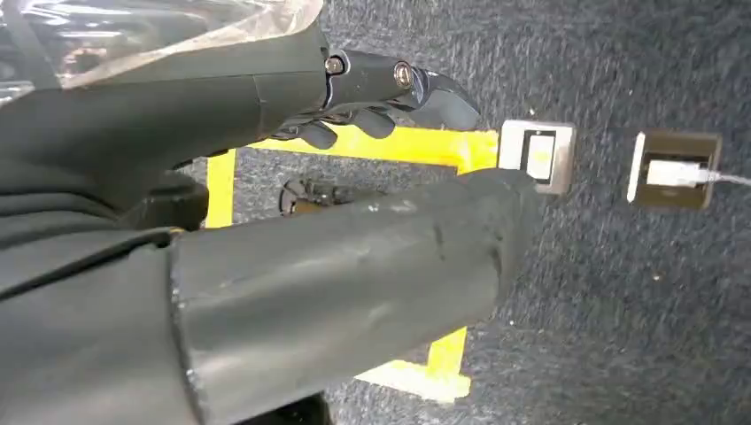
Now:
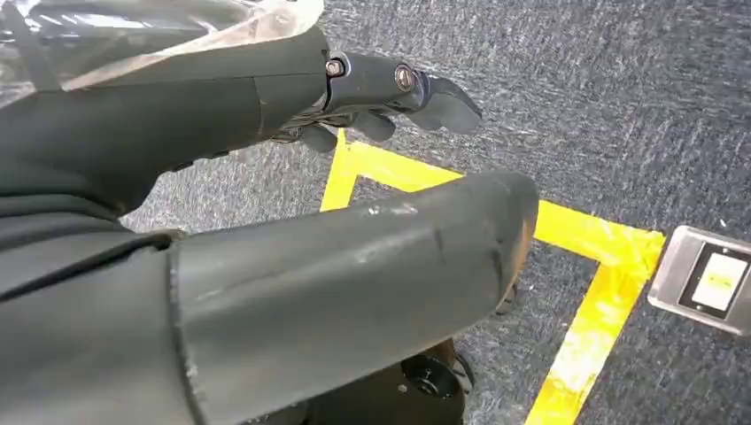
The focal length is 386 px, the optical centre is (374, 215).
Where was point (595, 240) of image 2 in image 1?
[449, 149]
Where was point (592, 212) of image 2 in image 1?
[442, 127]
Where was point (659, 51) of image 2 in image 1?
out of view
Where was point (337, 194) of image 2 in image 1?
[223, 168]
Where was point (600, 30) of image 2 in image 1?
out of view
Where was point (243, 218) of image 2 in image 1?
hidden
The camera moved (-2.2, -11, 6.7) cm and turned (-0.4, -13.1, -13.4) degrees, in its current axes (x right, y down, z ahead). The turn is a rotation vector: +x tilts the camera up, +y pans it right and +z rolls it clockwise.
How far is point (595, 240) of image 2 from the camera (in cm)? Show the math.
In image 1: (449, 149)
Lens distortion: small
With the camera's turn undone = (449, 149) rotated by (0.4, 13.1, 13.4) degrees = (561, 172)
Disparity in y = 172 - 240 = -68 px
Pixels from centre = 172 - 215 = -43 px
Depth = (focal length × move down - pixels from centre × move ahead) / disparity = (386 × (-11) - (-43) × 6.7) / (-68) = (-4246 - (-288.1)) / (-68) = -3957.9 / (-68) = 58.2 cm
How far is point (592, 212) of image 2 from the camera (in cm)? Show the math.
In image 1: (442, 127)
Lens distortion: small
With the camera's turn undone = (442, 127) rotated by (0.4, 13.1, 13.4) degrees = (559, 148)
Disparity in y = 148 - 212 = -64 px
Pixels from centre = 148 - 215 = -67 px
Depth = (focal length × move down - pixels from centre × move ahead) / disparity = (386 × (-11) - (-67) × 6.7) / (-64) = (-4246 - (-448.9)) / (-64) = -3797.1 / (-64) = 59.3 cm
